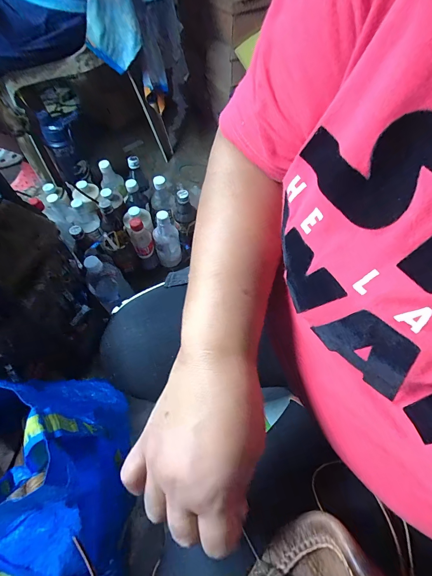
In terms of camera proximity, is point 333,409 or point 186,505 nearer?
point 186,505

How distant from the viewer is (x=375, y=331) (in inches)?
5.67

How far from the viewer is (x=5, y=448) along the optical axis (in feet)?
1.709

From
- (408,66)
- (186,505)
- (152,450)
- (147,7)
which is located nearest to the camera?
(408,66)

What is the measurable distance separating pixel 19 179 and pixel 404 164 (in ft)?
3.797

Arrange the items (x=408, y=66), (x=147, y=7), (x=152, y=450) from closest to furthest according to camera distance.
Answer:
(x=408, y=66) < (x=152, y=450) < (x=147, y=7)

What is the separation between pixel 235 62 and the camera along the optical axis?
36.37 inches

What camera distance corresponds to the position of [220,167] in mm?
246

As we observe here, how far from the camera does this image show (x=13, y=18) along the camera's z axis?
61.8cm

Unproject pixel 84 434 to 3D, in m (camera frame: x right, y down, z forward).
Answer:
(-0.147, 0.165, 0.337)

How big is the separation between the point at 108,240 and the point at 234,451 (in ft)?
2.212

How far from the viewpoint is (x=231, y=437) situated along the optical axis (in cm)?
18.3

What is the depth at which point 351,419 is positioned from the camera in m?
0.212

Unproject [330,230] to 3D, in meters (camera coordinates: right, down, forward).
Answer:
(0.057, -0.029, 0.150)

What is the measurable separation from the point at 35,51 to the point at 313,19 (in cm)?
79.5

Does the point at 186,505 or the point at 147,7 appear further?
the point at 147,7

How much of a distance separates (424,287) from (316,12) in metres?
0.141

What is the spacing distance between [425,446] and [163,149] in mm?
1143

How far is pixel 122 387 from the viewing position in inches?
15.03

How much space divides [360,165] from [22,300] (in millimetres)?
529

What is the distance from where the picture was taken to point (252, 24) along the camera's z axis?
0.868m

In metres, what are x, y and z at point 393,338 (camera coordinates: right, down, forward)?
(0.082, 0.023, 0.139)

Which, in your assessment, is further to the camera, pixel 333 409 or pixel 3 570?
pixel 3 570
